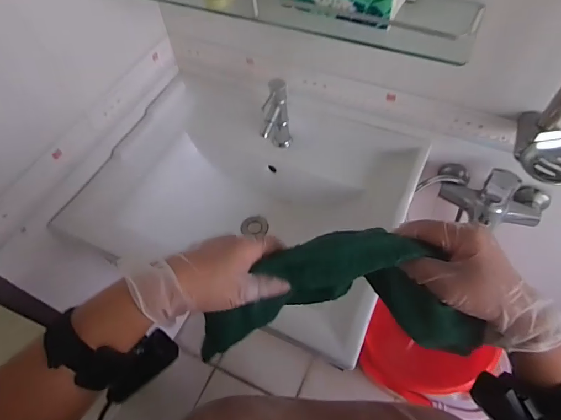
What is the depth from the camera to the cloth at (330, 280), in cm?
37.4
